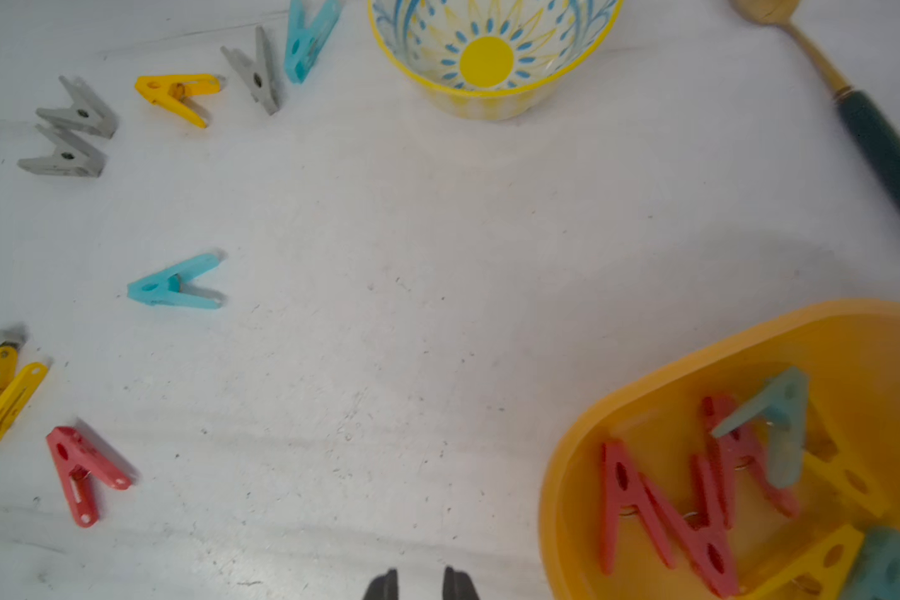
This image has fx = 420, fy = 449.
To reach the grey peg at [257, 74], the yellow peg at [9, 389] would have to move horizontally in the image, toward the right.
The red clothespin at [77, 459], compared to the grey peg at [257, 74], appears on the left side in the image.
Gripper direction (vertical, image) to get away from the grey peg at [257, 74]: down.
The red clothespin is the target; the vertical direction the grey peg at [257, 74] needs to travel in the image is down.
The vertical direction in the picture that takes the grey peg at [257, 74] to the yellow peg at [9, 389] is down.
